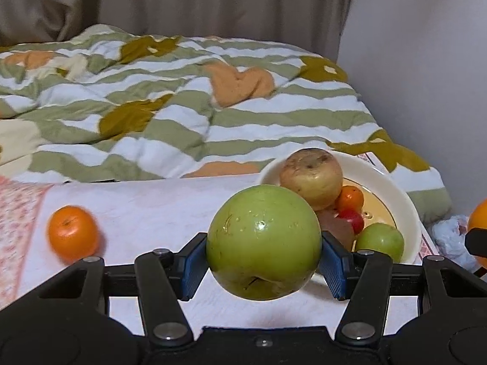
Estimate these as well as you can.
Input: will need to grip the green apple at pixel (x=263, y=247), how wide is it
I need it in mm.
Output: 48mm
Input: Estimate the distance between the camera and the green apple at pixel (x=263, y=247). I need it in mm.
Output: 120mm
